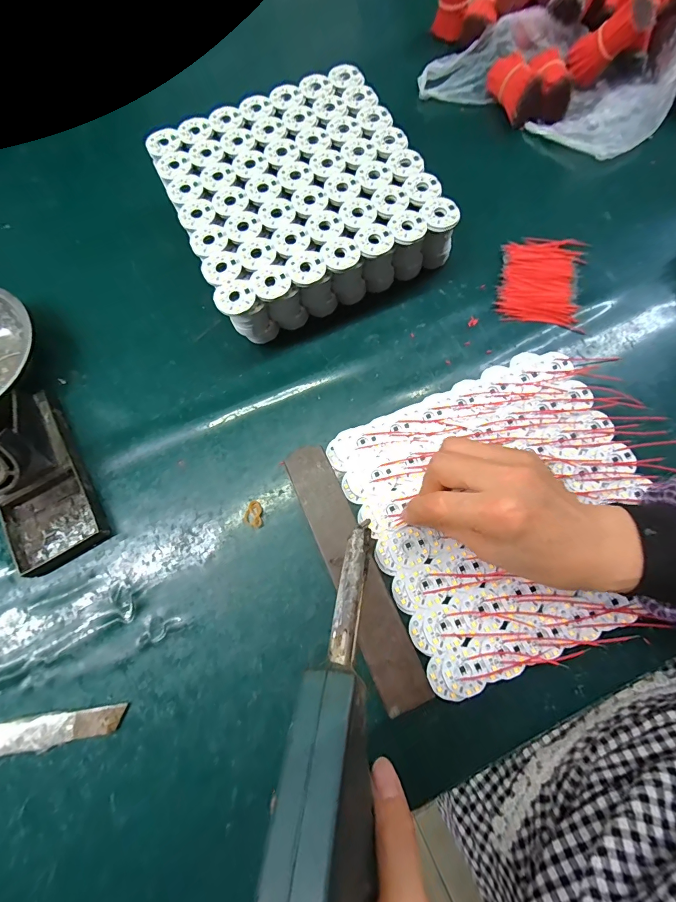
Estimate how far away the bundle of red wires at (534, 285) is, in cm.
36.8
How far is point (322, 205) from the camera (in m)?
0.328
